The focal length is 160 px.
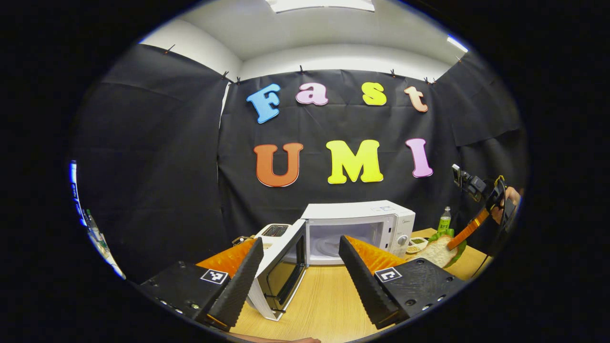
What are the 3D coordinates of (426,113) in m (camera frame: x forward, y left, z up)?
(0.807, -0.961, 0.531)

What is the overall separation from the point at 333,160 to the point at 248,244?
0.833 m

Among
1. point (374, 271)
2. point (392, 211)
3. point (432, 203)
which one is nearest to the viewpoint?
point (374, 271)

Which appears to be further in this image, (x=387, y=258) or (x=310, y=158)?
(x=310, y=158)

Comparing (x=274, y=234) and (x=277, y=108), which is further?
(x=277, y=108)

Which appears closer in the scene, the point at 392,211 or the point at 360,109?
the point at 392,211

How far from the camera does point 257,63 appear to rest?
1431 millimetres

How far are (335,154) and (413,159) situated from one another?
0.547 metres

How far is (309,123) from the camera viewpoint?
0.939m

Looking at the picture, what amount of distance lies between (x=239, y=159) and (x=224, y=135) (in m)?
0.251

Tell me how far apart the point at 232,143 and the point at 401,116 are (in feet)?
3.978

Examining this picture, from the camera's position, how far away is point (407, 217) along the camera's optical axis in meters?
0.404

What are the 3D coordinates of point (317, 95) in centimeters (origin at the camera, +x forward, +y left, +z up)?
(94.7, -9.9, 62.2)

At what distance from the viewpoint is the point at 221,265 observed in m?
0.078

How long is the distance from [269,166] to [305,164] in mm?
226

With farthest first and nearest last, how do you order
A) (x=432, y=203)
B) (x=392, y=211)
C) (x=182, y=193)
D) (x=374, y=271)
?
(x=432, y=203) > (x=182, y=193) > (x=392, y=211) > (x=374, y=271)

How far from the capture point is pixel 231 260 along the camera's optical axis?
88mm

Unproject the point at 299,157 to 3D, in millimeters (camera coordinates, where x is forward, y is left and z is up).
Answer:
(924, 19, 111)

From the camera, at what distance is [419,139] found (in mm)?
815

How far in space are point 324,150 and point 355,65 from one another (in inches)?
38.58

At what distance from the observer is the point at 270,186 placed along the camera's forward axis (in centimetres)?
92.1

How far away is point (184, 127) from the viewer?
2.218ft

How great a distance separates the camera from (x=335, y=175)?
897 mm
